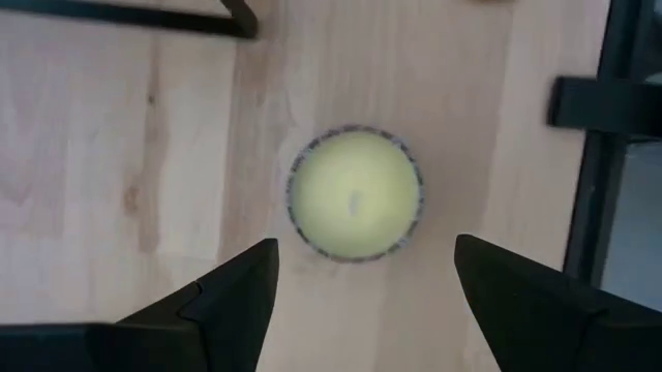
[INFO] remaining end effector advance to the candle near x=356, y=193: 4.0 centimeters
